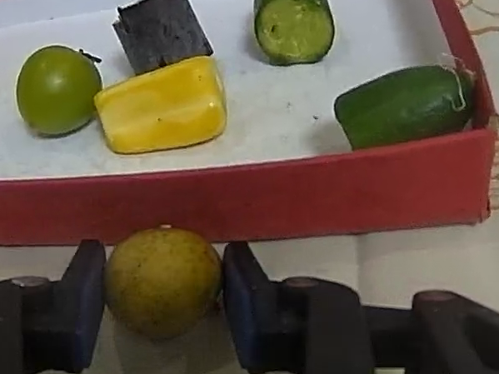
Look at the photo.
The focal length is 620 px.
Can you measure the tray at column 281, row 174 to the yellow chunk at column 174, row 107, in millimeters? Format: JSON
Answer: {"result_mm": 69}
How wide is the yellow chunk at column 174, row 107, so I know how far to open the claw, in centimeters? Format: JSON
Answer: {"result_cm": 2.9}
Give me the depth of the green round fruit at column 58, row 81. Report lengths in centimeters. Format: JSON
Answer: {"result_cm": 24.4}
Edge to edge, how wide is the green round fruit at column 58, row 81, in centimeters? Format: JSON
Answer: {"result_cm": 3.2}
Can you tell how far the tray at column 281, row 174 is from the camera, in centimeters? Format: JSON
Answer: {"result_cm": 16.4}
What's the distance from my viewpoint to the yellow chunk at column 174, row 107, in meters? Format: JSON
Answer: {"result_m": 0.225}
